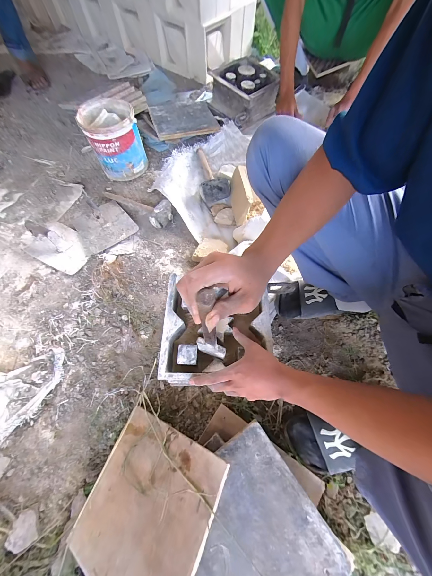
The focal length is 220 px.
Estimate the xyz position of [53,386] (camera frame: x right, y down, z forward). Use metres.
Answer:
(-0.393, 0.239, 0.537)

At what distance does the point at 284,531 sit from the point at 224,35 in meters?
1.782

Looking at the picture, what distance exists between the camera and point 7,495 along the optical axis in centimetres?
45.2

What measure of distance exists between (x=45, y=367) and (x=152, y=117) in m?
0.967

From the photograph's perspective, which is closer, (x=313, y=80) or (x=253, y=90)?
(x=253, y=90)

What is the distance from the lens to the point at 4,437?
0.490m

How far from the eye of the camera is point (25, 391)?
53.4 centimetres

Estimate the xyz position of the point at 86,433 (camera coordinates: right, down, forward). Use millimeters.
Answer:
(-296, 332, 505)

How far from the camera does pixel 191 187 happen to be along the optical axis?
822mm

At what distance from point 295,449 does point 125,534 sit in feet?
1.124

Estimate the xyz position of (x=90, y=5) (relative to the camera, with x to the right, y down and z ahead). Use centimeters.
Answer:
(-56.3, -126.4, 99.2)

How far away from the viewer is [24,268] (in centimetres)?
69.5

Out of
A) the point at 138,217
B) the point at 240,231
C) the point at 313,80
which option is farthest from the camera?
the point at 313,80

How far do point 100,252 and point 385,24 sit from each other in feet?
4.180

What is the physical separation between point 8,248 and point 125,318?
49.5 centimetres

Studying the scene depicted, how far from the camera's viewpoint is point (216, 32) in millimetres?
1006

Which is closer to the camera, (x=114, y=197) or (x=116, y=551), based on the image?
(x=116, y=551)

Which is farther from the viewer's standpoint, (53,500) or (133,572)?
(53,500)

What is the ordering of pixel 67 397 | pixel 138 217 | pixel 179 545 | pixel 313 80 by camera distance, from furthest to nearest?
pixel 313 80 > pixel 138 217 > pixel 67 397 > pixel 179 545

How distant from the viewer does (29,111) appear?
1010 millimetres

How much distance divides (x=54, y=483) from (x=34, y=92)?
1.531 m

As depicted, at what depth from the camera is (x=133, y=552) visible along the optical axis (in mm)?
357

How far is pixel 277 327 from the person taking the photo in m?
0.613
